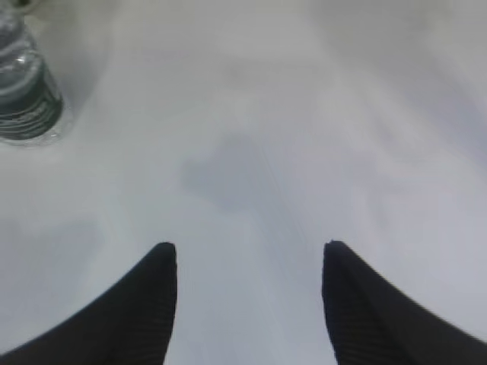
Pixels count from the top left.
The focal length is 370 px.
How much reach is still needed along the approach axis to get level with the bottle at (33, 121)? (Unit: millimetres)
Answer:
151 millimetres.
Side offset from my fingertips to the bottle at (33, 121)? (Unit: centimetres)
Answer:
Left 14.7 centimetres.
